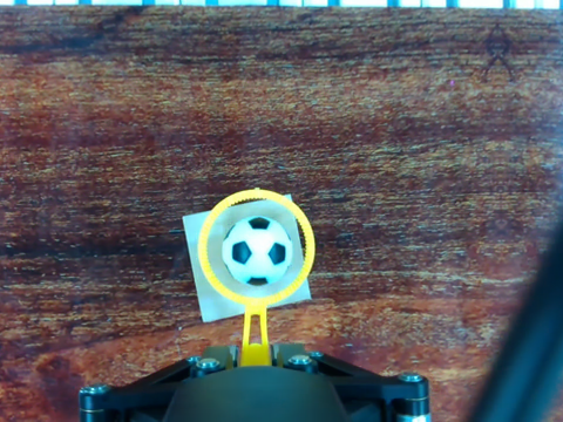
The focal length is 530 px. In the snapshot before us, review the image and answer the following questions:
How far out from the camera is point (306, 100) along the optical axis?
13.73 inches

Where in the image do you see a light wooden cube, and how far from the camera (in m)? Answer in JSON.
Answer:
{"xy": [210, 292], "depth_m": 0.280}

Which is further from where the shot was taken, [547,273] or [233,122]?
[547,273]

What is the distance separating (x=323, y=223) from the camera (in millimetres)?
350

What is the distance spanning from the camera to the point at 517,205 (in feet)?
1.197

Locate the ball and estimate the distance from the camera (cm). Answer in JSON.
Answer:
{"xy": [258, 249], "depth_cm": 25.1}

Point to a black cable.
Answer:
[547, 292]

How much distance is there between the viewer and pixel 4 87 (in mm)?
327

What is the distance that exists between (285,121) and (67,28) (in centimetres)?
14.9

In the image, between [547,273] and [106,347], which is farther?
[547,273]

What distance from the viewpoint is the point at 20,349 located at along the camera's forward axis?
1.072 ft

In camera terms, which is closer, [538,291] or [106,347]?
[106,347]

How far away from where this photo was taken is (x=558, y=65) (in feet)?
1.210

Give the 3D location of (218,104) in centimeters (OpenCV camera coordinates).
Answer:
(-4.1, -6.9, 34.2)

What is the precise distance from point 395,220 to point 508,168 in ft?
0.277

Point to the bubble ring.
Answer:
(257, 205)

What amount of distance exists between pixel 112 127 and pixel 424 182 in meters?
0.207

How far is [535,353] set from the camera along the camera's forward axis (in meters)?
0.365

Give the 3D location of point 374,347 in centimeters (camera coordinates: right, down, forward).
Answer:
(6.2, 9.1, 35.3)

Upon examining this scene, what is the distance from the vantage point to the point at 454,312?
0.359 meters

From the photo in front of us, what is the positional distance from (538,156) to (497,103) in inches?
1.79
